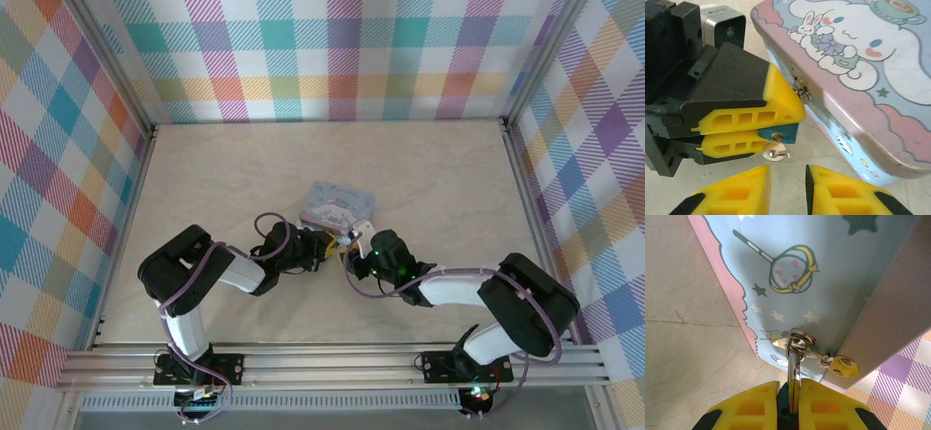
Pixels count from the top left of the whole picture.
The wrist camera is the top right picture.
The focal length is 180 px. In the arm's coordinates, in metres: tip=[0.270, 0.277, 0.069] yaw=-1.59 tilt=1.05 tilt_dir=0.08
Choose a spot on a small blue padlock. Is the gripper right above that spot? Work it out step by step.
Small blue padlock: at (787, 131)
Going straight down, the gripper lands at: (801, 191)
Offset right in the image: about 0.000 m
Offset up in the image: about 0.025 m
Image right, in the arm's axes = (cos(yaw), sin(yaw)) = (cos(-1.59), sin(-1.59)) = (-0.019, -1.000)
Image up, in the arm's axes = (-sin(yaw), cos(yaw)) = (1.000, -0.019)
Move = offset right * image right + offset up * image up = 0.000 * (-0.019, -1.000) + 0.025 * (1.000, -0.019) = (0.025, 0.000) m
New position = tip + move = (0.270, 0.277) + (0.025, 0.000) = (0.295, 0.277) m
Length of the move = sqrt(0.025^2 + 0.000^2) = 0.025 m
Lined up (within 0.02 m)? 0.025 >= 0.02, so no
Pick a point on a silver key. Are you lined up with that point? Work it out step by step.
Silver key: at (773, 151)
Going straight down, the gripper lands at: (801, 191)
Offset right in the image: about -0.014 m
Offset up in the image: about 0.021 m
Image right, in the arm's axes = (cos(yaw), sin(yaw)) = (cos(-1.59), sin(-1.59)) = (-0.019, -1.000)
Image up, in the arm's axes = (-sin(yaw), cos(yaw)) = (1.000, -0.019)
Move = offset right * image right + offset up * image up = -0.014 * (-0.019, -1.000) + 0.021 * (1.000, -0.019) = (0.021, 0.014) m
New position = tip + move = (0.270, 0.277) + (0.021, 0.014) = (0.291, 0.291) m
Length of the move = sqrt(0.021^2 + 0.014^2) = 0.025 m
Lined up (within 0.02 m)? 0.025 >= 0.02, so no
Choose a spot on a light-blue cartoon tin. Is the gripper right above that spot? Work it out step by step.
Light-blue cartoon tin: at (859, 67)
Going straight down, the gripper lands at: (801, 191)
Offset right in the image: about 0.044 m
Offset up in the image: about 0.052 m
Image right, in the arm's axes = (cos(yaw), sin(yaw)) = (cos(-1.59), sin(-1.59)) = (-0.019, -1.000)
Image up, in the arm's axes = (-sin(yaw), cos(yaw)) = (1.000, -0.019)
Move = offset right * image right + offset up * image up = 0.044 * (-0.019, -1.000) + 0.052 * (1.000, -0.019) = (0.051, -0.045) m
New position = tip + move = (0.270, 0.277) + (0.051, -0.045) = (0.321, 0.232) m
Length of the move = sqrt(0.051^2 + (-0.045)^2) = 0.068 m
Lined up (within 0.02 m)? 0.068 >= 0.02, so no
